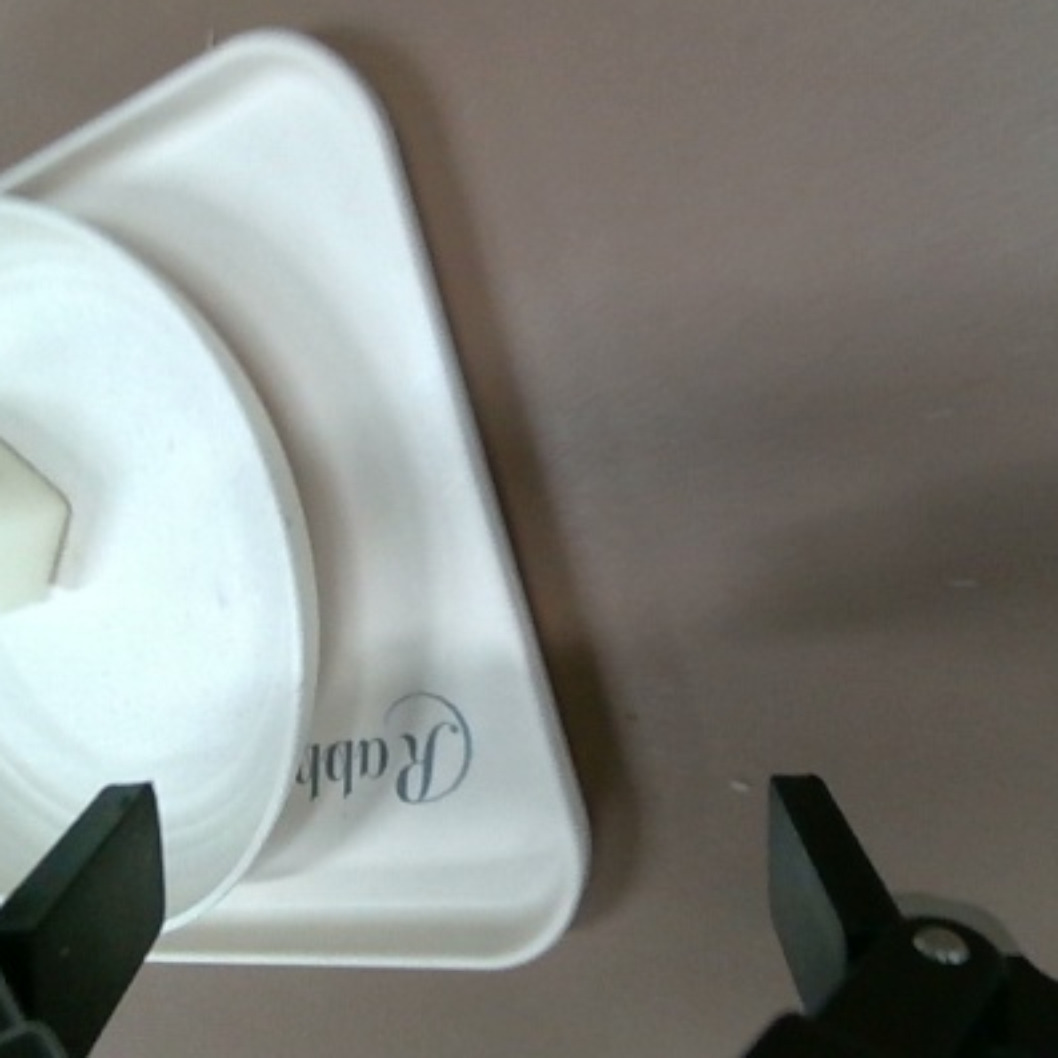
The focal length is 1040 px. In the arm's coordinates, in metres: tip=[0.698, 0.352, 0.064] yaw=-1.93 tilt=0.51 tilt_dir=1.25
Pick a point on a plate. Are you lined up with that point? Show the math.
Plate: at (179, 473)
Going straight down, the gripper lands at: (633, 660)
Gap right in the image ≈ -0.127 m
Gap up in the image ≈ 0.032 m
Image right, in the arm's axes = (cos(yaw), sin(yaw)) = (cos(-1.93), sin(-1.93)) = (-0.352, -0.936)
Image up, in the arm's axes = (-sin(yaw), cos(yaw)) = (0.936, -0.352)
Move = gap right × image right + gap up × image up = -0.127 × (-0.352, -0.936) + 0.032 × (0.936, -0.352) = (0.075, 0.108) m
Goal = tip + move = (0.698, 0.352) + (0.075, 0.108) = (0.773, 0.460) m
Distance to move = √(0.075² + 0.108²) = 0.131 m
Lined up (within 0.02 m)? 0.131 ≥ 0.02, so no
